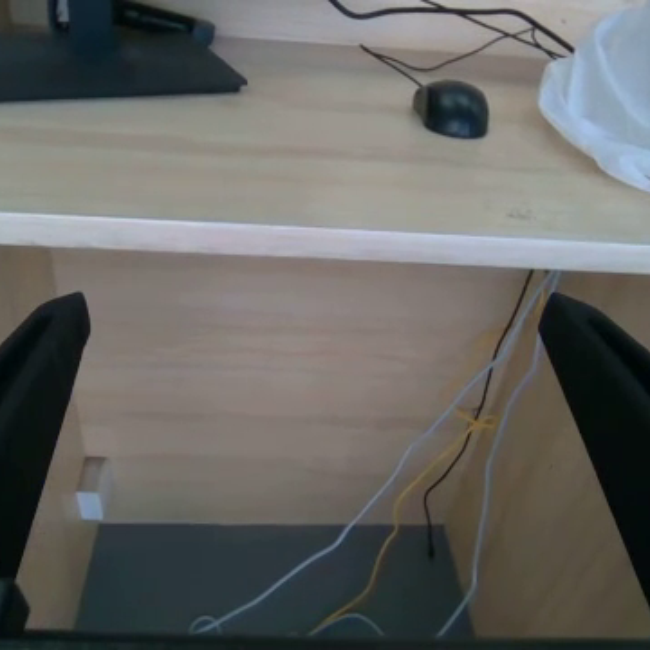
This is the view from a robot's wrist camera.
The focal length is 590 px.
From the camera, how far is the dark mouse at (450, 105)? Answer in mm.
448 mm.
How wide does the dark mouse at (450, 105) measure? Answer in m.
0.057 m.
